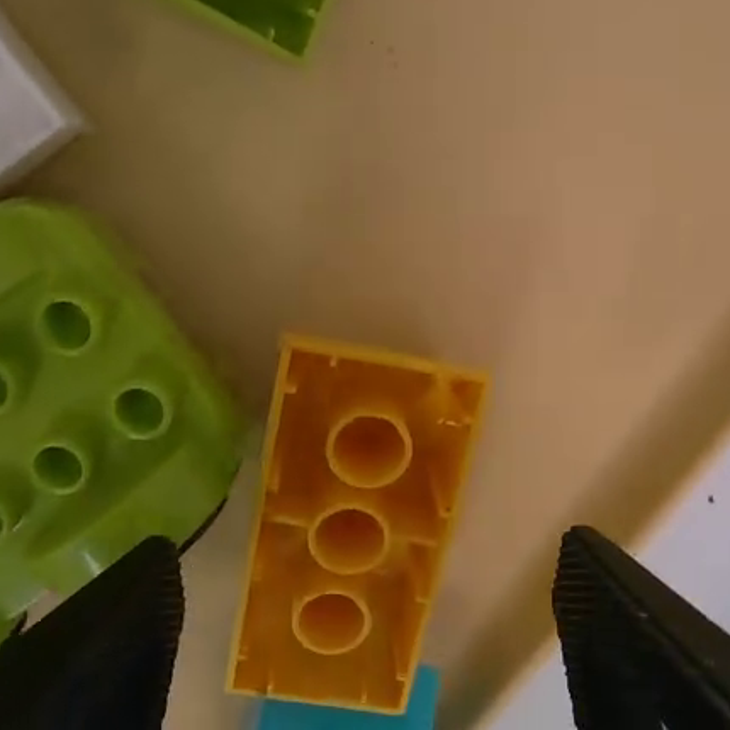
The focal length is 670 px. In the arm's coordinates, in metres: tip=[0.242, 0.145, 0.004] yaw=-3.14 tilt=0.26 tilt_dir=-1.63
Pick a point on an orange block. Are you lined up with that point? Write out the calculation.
Orange block: pixel (348, 535)
Where the gripper would land: (369, 526)
Error right in the picture: about -0.003 m
Error up in the picture: about -0.003 m
Picture right, in the arm's axes = (cos(yaw), sin(yaw)) = (cos(-3.14), sin(-3.14)) = (-1.000, -0.002)
Picture up, in the arm's axes = (-sin(yaw), cos(yaw)) = (0.002, -1.000)
Move = error right * picture right + error up * picture up = -0.003 * (-1.000, -0.002) + (-0.003) * (0.002, -1.000) = (0.003, 0.003) m
Target = tip + move = (0.242, 0.145) + (0.003, 0.003) = (0.245, 0.148) m
Length of the move = sqrt(0.003^2 + 0.003^2) = 0.004 m
Lined up (within 0.02 m)? 0.004 < 0.02, so yes
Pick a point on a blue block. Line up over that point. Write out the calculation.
Blue block: pixel (423, 703)
Where the gripper would land: (369, 526)
Error right in the picture: about 0.010 m
Error up in the picture: about -0.042 m
Picture right, in the arm's axes = (cos(yaw), sin(yaw)) = (cos(-3.14), sin(-3.14)) = (-1.000, -0.002)
Picture up, in the arm's axes = (-sin(yaw), cos(yaw)) = (0.002, -1.000)
Move = error right * picture right + error up * picture up = 0.010 * (-1.000, -0.002) + (-0.042) * (0.002, -1.000) = (-0.010, 0.042) m
Target = tip + move = (0.242, 0.145) + (-0.010, 0.042) = (0.232, 0.187) m
Length of the move = sqrt((-0.010)^2 + 0.042^2) = 0.043 m
Already lined up (within 0.02 m)? 0.043 >= 0.02, so no
